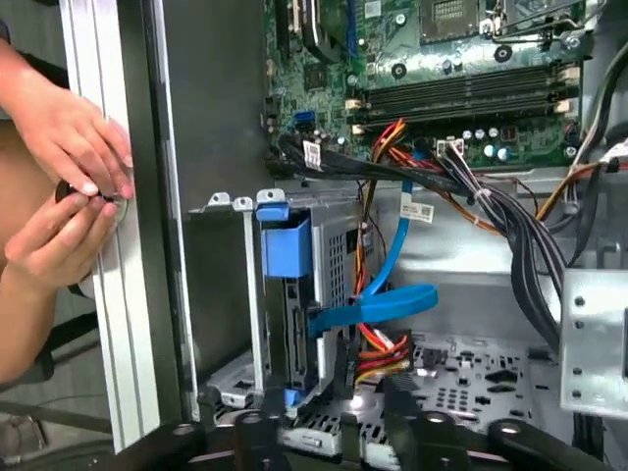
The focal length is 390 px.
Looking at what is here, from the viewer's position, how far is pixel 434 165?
0.259 metres

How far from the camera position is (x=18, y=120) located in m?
0.445

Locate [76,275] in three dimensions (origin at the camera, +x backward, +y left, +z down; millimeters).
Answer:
(-464, 283, 43)

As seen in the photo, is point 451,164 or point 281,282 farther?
point 451,164

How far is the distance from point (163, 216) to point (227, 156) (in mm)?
83

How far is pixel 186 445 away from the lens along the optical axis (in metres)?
0.097

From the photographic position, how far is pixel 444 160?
0.259m

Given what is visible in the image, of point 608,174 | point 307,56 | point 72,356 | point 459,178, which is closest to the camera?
point 608,174

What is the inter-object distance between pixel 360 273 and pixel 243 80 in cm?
18.2

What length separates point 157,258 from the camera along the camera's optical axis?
22.6 centimetres

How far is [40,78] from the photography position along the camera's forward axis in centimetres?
47.4

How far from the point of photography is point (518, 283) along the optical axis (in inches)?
7.96

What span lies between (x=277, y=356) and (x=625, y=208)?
0.193 meters

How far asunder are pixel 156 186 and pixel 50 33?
189.9 cm

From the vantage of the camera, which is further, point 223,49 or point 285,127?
point 285,127

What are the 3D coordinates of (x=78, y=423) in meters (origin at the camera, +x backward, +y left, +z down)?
(-0.736, 0.445, 0.351)

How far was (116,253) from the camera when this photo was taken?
0.488m
